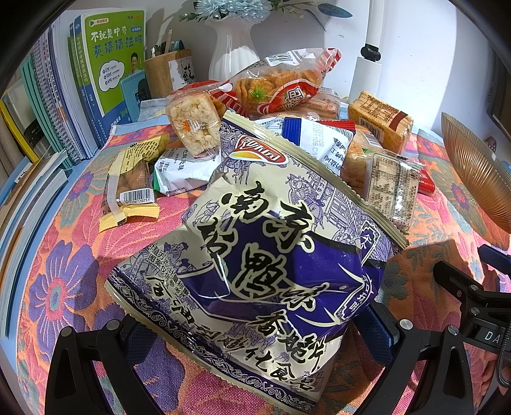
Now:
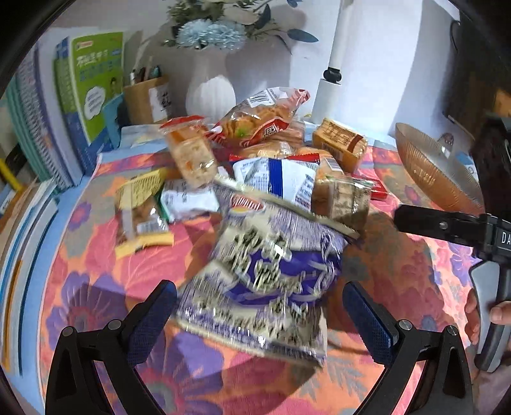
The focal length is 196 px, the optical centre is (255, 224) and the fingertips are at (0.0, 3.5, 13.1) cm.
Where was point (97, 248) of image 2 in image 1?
[86, 218]
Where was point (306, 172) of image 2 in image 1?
[334, 136]
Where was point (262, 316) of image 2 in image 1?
[241, 332]
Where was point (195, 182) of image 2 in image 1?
[195, 146]
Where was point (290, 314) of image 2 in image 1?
[285, 340]
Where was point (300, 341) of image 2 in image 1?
[289, 378]
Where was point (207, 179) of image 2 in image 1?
[210, 143]
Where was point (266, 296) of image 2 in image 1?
[254, 303]
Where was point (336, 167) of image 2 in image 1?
[375, 144]
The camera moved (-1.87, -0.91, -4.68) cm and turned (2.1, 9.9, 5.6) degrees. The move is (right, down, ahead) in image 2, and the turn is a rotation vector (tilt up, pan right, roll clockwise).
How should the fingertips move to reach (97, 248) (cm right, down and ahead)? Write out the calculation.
Same point in image 1: (86, 218)
Lens distortion: too large to triangulate
Depth by eye ≈ 15.2 cm
Right of the camera ≈ -16.3 cm
Down from the camera ≈ 2.5 cm
From the fingertips = (right, down, depth) − fingertips = (-16.3, 2.5, 15.2) − (0.0, 3.5, 13.1) = (-16.3, -1.0, 2.1) cm
Between the fingers? no
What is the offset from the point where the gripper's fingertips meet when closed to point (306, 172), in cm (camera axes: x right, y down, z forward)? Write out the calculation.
Same point in image 1: (334, 136)
Lens distortion: too large to triangulate
Depth by eye ≈ 15.8 cm
Right of the camera ≈ 4.3 cm
Down from the camera ≈ -4.3 cm
From the fingertips = (right, down, depth) − fingertips = (4.3, -4.3, 15.8) − (0.0, 3.5, 13.1) = (4.3, -7.8, 2.7) cm
Between the fingers? no
